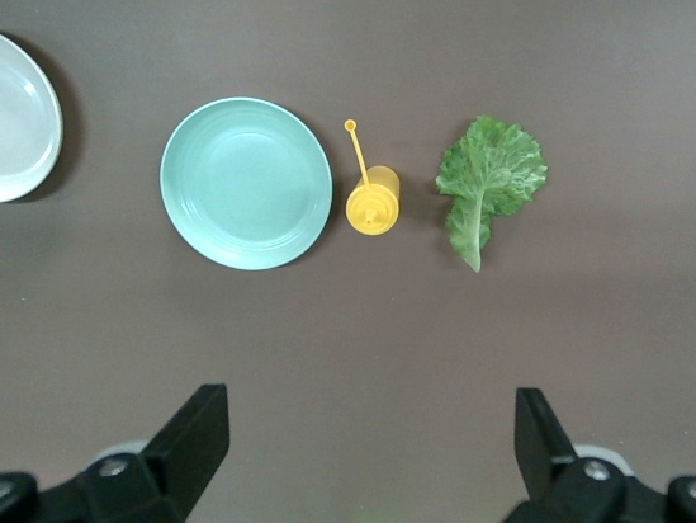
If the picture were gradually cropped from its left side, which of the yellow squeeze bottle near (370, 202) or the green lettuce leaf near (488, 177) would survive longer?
The green lettuce leaf.
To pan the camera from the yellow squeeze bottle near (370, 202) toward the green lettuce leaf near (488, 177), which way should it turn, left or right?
Right.
